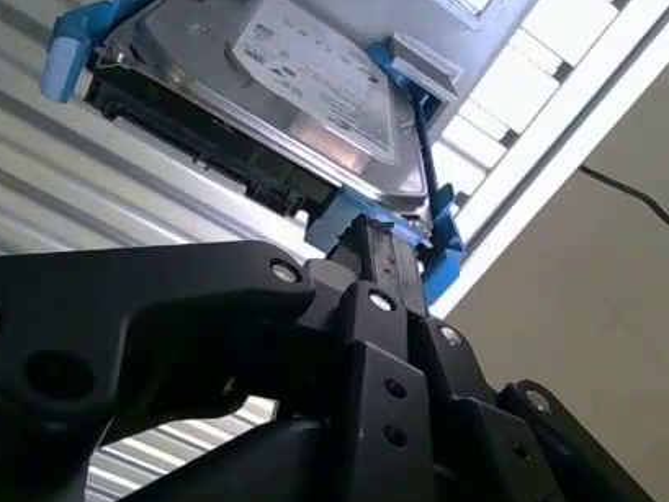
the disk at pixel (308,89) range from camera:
21.0 centimeters
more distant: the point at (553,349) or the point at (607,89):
the point at (553,349)
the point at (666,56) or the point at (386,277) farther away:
the point at (666,56)
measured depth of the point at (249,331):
10.6 centimeters
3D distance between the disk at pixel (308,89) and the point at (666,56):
19.1 centimeters
